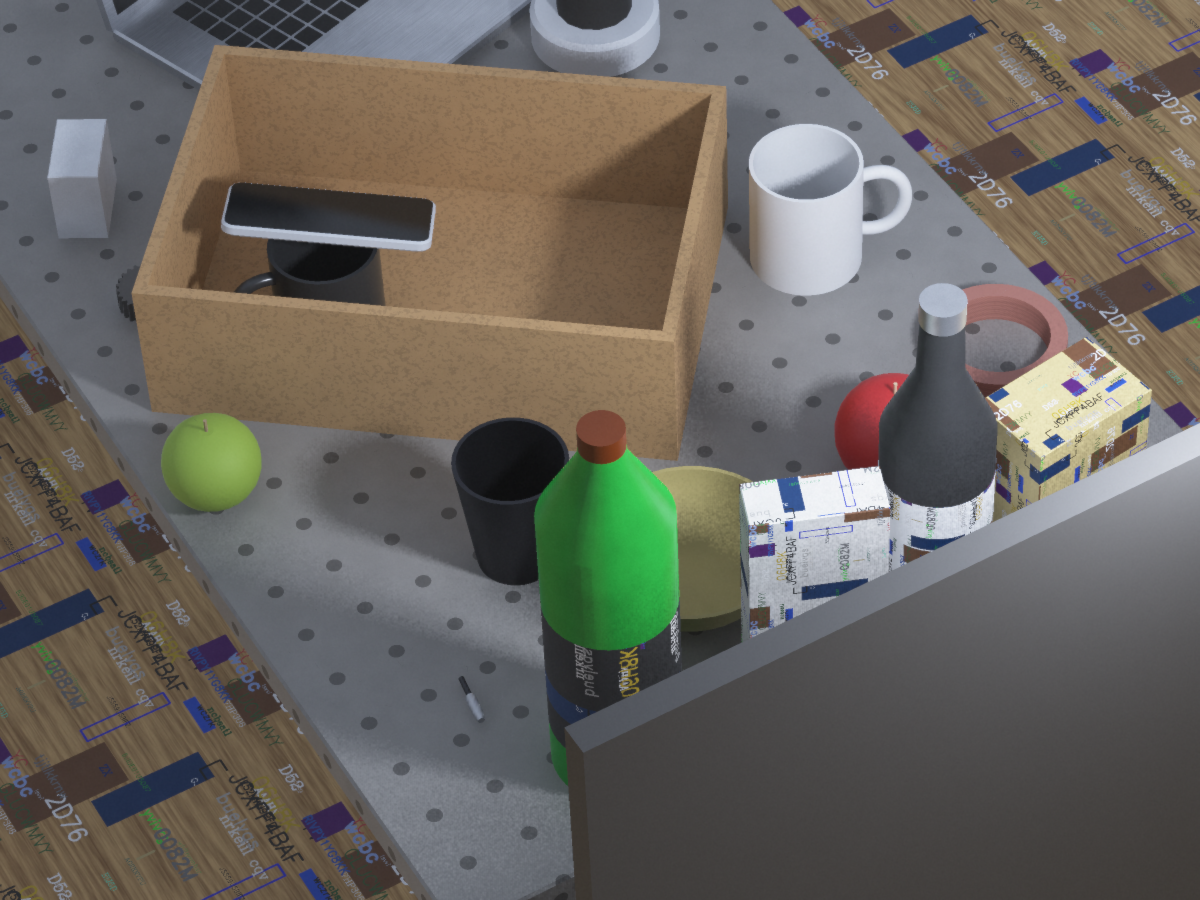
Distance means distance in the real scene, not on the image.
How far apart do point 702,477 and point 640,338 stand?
0.105m

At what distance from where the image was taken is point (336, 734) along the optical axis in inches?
104.76

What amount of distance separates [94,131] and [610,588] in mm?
720

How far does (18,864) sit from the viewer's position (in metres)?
3.420

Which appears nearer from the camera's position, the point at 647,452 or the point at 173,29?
the point at 647,452

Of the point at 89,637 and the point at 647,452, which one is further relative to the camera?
the point at 89,637

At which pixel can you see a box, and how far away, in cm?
[82, 178], 294.5 cm

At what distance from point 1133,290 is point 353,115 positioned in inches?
43.93

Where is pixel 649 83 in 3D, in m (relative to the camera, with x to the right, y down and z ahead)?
(0.036, -0.266, 2.907)

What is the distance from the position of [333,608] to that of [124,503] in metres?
0.998

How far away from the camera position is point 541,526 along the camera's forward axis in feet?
8.076

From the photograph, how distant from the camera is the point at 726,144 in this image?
294.0cm

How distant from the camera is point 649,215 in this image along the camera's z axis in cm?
298.2

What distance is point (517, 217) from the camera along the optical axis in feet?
9.795

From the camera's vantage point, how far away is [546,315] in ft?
9.563

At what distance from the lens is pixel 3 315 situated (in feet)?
12.699

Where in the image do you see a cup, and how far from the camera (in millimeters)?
(506, 492), 2757 millimeters

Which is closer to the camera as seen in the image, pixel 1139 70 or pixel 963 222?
pixel 963 222

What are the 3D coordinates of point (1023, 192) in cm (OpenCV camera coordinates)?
(41.6, -25.3, 393.6)
